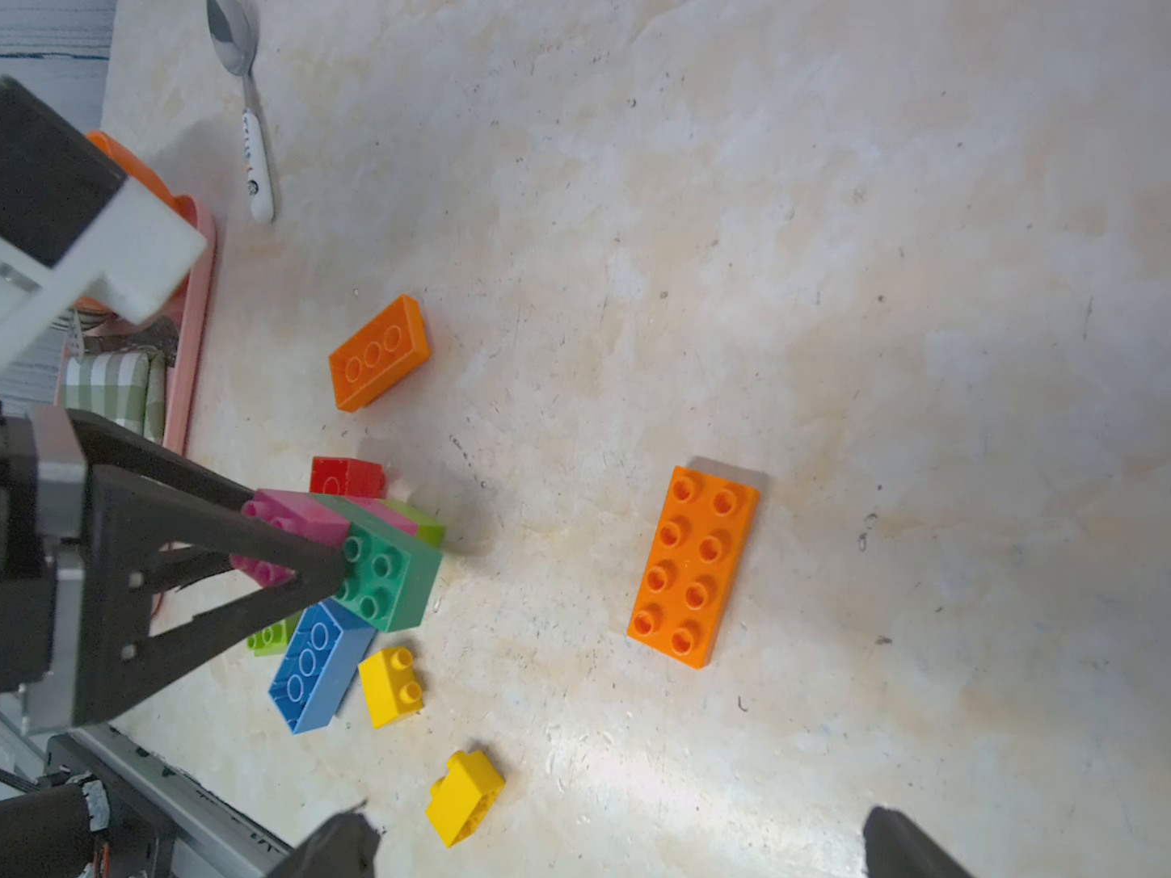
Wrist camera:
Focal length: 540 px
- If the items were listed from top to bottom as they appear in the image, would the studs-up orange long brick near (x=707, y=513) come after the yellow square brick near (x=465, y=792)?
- No
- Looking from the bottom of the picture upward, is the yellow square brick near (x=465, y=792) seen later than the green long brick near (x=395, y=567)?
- No
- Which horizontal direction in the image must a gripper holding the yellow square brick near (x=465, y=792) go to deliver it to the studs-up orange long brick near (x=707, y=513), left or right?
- Right
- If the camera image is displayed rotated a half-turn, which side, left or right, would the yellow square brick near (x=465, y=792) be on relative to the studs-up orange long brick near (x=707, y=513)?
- Right
